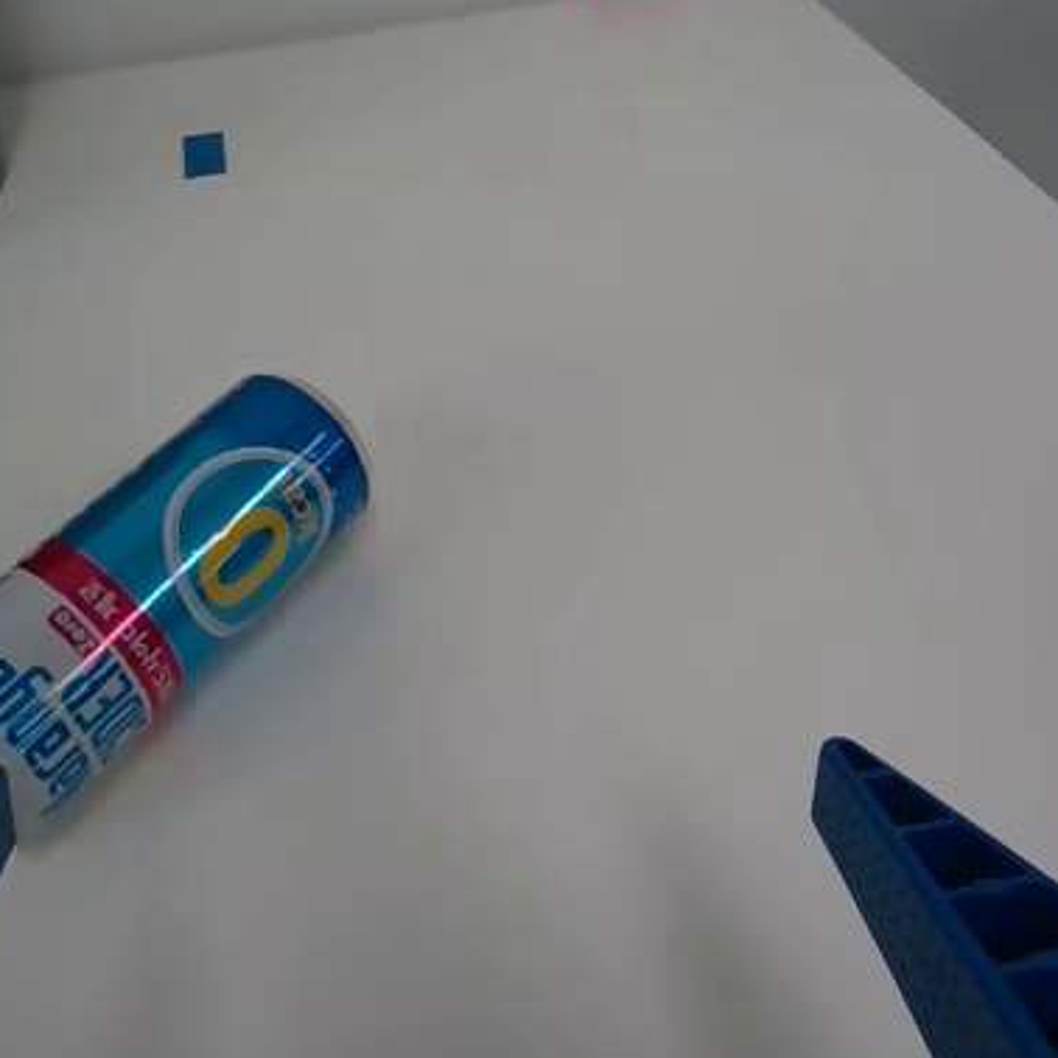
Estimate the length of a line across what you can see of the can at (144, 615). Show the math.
Real size ≈ 5.0 cm
Edges: (67, 524), (197, 678)
Size in the image = sqrt((197 - 67)^2 + (678 - 524)^2) = 202 px
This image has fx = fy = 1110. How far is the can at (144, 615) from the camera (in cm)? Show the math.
Distance from the camera = focal length * real size / size in the image = 1110 * 5.0 / 202 = 27.5 cm
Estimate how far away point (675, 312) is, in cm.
40.3
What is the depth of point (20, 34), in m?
0.55
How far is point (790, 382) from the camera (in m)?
0.37
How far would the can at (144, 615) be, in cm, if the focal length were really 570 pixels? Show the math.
Distance from the camera = focal length * real size / size in the image = 570 * 5.0 / 202 = 14.1 cm
